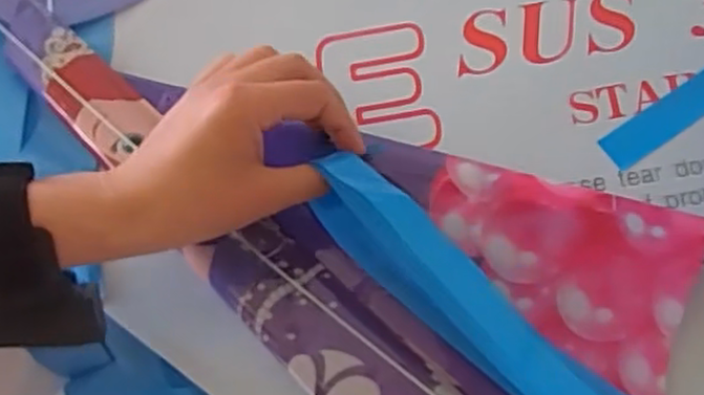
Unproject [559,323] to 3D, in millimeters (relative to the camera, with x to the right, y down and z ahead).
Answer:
(112, 68, 374)

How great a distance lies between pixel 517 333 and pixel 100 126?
0.273 metres

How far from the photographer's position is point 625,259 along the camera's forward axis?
0.371m

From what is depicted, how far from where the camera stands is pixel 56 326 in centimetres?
38.3

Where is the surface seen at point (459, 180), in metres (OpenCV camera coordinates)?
(0.062, -0.009, 0.410)

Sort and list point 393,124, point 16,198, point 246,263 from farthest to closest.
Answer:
point 393,124 > point 246,263 > point 16,198

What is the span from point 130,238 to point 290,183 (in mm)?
81

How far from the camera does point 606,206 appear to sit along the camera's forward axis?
0.384 meters

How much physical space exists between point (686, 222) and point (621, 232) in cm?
3.5

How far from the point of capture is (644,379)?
1.171 ft

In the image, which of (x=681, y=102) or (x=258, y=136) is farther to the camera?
(x=681, y=102)

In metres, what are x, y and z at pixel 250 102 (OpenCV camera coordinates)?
(-0.048, -0.045, 0.370)

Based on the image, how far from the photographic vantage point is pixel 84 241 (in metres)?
0.355

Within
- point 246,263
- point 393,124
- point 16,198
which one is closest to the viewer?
point 16,198

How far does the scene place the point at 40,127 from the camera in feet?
1.569

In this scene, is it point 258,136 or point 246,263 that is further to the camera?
point 246,263

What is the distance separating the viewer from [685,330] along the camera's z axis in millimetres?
375

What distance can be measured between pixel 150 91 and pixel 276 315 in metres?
0.173

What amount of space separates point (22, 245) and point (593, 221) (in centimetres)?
28.0

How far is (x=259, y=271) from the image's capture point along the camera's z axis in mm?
405

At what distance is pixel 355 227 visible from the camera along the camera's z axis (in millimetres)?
391

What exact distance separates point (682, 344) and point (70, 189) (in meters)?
0.322
